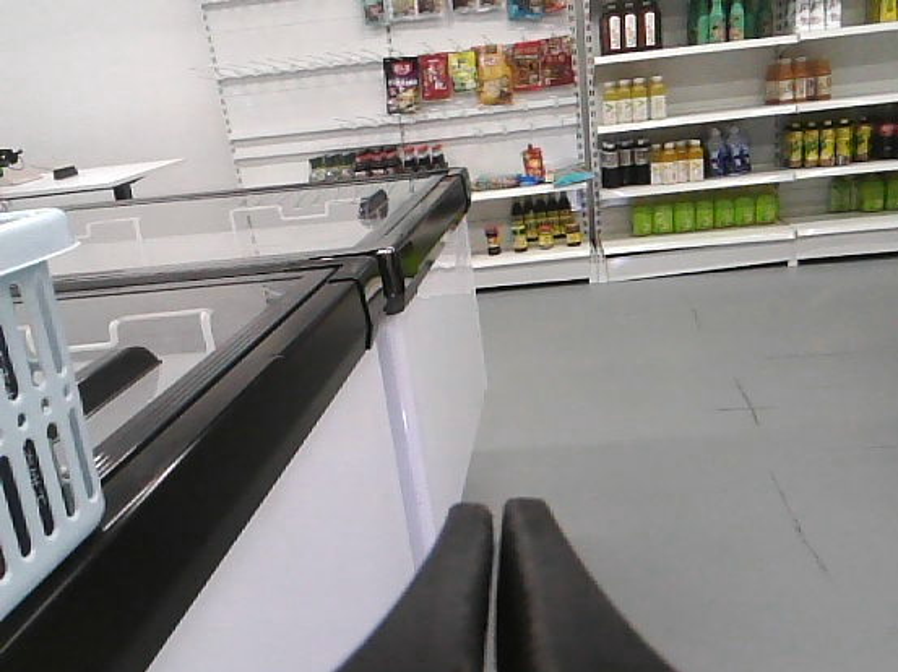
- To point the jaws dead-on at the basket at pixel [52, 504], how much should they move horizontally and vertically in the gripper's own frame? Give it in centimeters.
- Left 19.7 cm and down 12.4 cm
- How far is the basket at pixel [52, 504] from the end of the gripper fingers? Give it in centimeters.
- Approx. 31.6 cm
